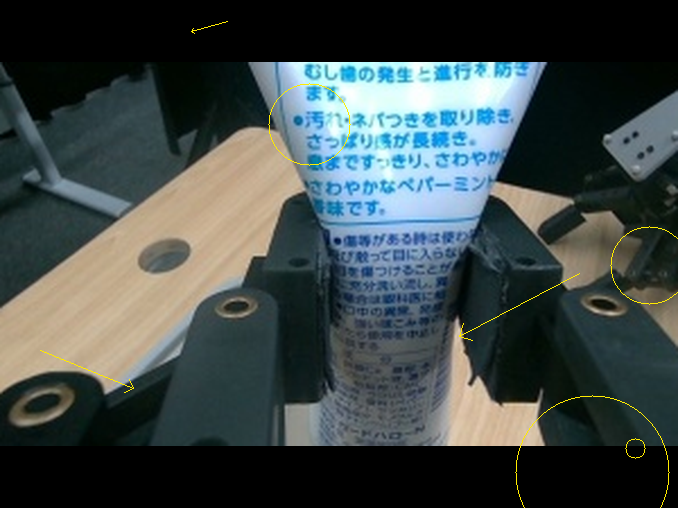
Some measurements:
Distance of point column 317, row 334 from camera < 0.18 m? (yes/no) Yes.
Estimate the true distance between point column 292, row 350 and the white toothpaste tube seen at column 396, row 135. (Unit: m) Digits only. 0.040
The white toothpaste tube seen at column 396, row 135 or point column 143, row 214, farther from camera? point column 143, row 214
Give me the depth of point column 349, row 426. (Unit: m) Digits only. 0.118
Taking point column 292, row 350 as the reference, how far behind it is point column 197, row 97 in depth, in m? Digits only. 1.277
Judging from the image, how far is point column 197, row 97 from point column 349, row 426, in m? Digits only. 1.389
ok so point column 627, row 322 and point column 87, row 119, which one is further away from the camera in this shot point column 87, row 119
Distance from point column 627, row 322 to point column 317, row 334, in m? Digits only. 0.047
